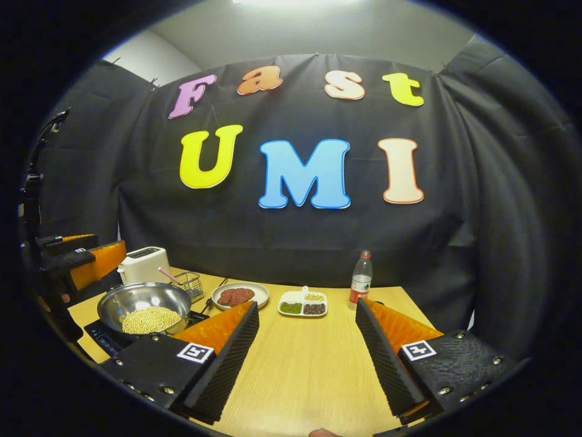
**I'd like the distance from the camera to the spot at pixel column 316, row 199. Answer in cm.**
roughly 71 centimetres

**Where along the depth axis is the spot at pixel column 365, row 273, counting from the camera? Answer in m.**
roughly 0.52 metres

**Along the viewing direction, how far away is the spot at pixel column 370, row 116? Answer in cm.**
roughly 65 centimetres

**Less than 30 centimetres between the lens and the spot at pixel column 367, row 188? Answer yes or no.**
no

